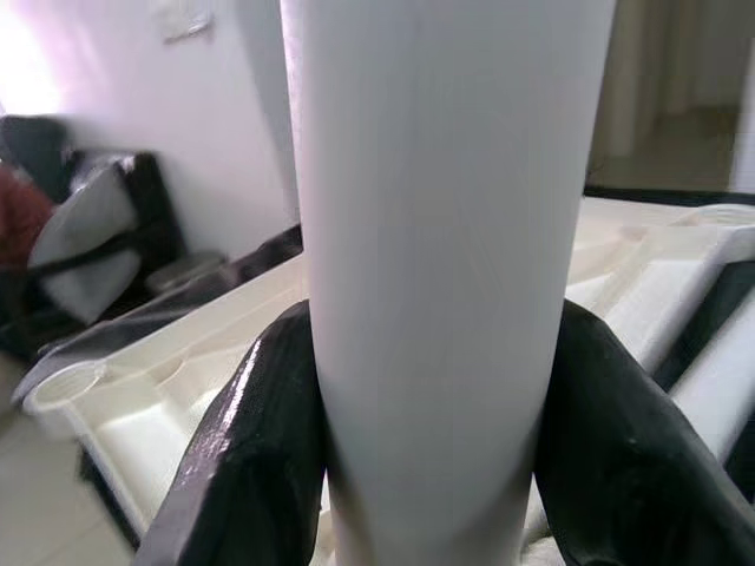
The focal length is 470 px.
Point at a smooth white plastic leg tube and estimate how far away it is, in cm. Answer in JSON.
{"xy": [450, 111], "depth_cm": 5.2}
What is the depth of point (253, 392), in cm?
6.2
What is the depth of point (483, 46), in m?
0.051
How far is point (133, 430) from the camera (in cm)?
31.2
